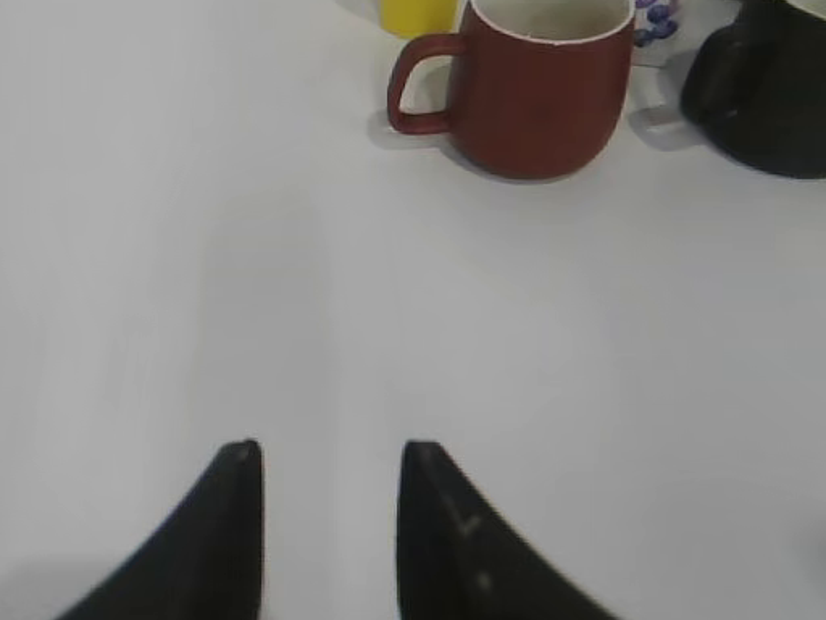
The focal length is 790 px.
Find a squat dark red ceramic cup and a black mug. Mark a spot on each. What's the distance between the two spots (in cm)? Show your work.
Squat dark red ceramic cup: at (541, 50), depth ≈ 36.3 cm
Black mug: at (755, 83), depth ≈ 39.0 cm
Offset in the image plane ≈ 11.2 cm
Depth offset = 39.0 − 36.3 = 2.7 cm
Straight-line distance = √(offset in the image plane² + depth offset²) = √(11.2² + 2.7²) = 11.5 cm
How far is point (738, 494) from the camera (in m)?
0.299
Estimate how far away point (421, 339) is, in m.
0.352
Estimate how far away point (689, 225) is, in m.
0.392
